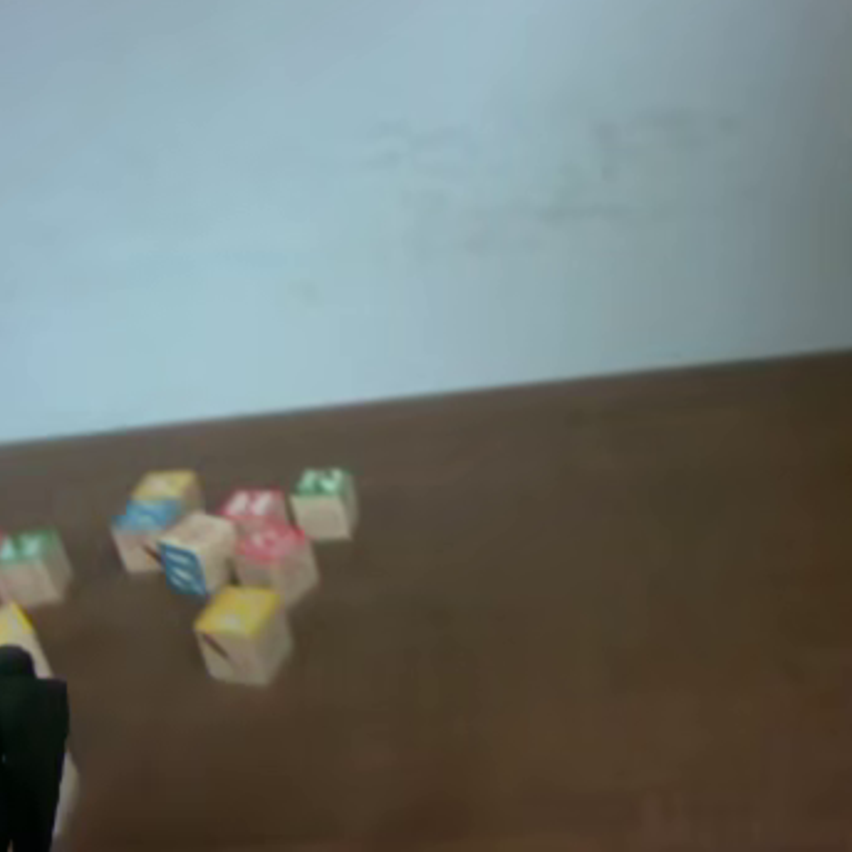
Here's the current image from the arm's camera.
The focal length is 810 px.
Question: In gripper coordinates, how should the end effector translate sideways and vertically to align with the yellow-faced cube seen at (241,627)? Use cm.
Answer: Shift 9.0 cm left and 17.2 cm down.

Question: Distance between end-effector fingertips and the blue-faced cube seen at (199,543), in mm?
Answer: Looks like 362 mm.

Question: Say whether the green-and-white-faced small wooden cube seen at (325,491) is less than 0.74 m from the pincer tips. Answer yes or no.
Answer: Yes

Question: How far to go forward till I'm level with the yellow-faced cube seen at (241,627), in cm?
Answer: Around 21.7 cm forward.

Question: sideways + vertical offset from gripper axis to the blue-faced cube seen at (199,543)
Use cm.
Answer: Go 12.9 cm left and 17.6 cm down.

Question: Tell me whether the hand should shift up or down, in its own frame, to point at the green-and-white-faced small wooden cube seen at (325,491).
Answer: Move down.

